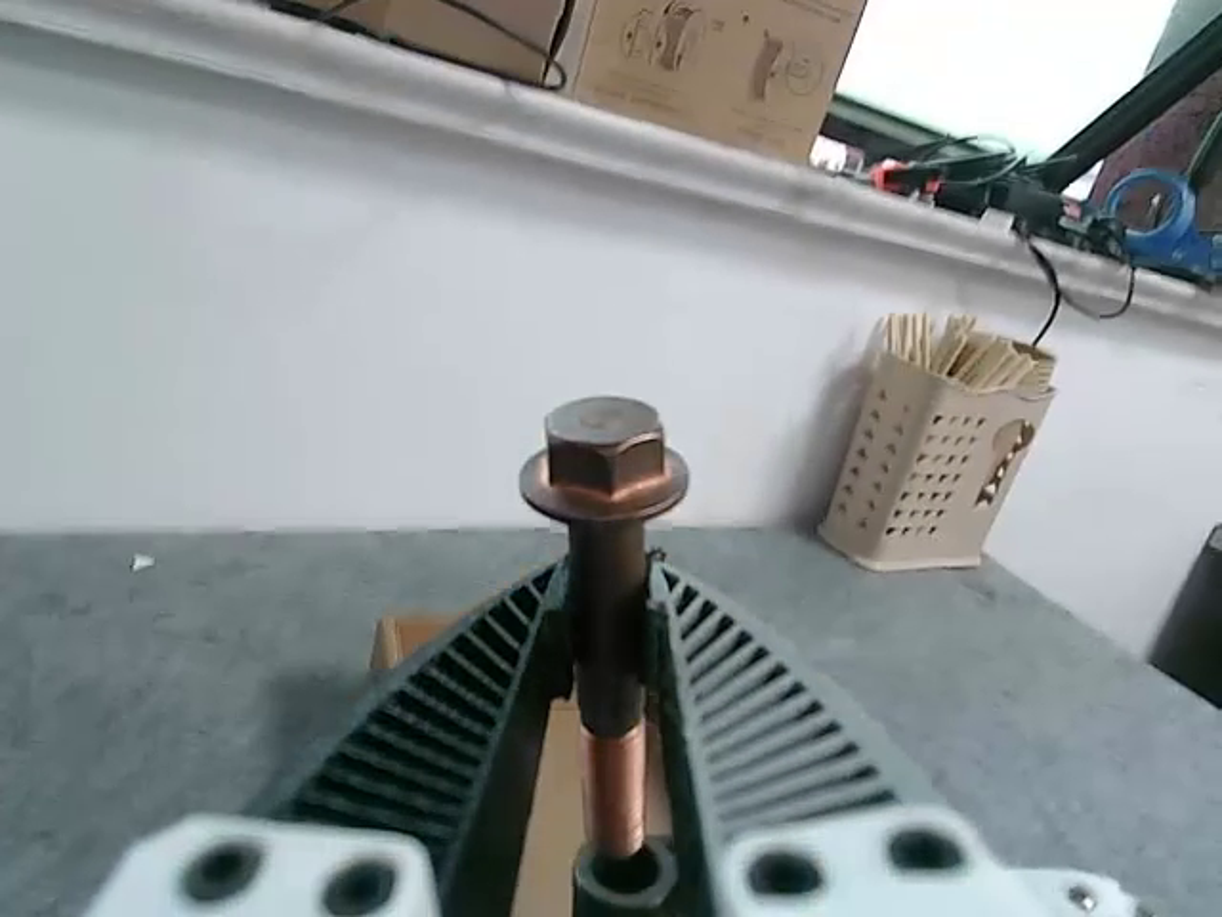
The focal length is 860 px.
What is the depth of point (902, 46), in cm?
131.8
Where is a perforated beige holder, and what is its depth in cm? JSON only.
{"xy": [940, 447], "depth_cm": 75.1}
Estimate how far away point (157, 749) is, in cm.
34.1
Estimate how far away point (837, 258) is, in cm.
68.5
